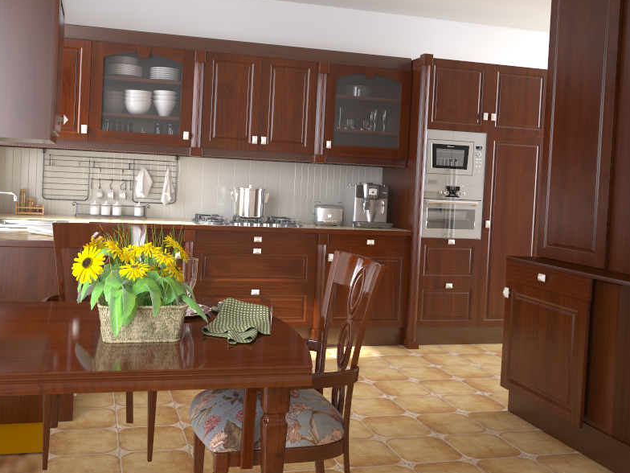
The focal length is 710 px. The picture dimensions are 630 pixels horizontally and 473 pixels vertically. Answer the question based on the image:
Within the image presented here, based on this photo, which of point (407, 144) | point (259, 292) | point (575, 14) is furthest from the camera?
point (407, 144)

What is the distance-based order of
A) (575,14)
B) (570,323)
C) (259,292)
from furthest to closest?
(259,292)
(575,14)
(570,323)

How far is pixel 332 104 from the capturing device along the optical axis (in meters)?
4.87

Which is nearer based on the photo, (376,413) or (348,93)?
(376,413)

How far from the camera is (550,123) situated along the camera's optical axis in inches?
142

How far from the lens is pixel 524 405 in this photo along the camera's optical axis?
3611 mm

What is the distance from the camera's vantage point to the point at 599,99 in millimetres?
3265

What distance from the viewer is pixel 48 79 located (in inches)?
120

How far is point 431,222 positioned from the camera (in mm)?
5050

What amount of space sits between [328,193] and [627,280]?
9.19 feet

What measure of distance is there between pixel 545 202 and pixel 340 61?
1.89 m

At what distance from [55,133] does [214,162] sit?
1.84 m

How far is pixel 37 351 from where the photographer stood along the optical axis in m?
1.47

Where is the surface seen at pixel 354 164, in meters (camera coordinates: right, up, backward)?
(0.28, 0.51, -4.97)

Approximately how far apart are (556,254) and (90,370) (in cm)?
274

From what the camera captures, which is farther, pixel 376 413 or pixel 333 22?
pixel 333 22

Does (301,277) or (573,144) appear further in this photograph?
(301,277)

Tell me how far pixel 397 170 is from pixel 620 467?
2.75m

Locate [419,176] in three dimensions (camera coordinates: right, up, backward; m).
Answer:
(0.72, 0.41, -4.91)

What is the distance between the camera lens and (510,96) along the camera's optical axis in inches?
203

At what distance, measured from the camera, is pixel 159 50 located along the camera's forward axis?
4.48 meters

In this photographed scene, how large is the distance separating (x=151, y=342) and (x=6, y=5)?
2.09 m

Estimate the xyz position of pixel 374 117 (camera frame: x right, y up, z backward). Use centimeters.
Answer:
(41, 84, -497)
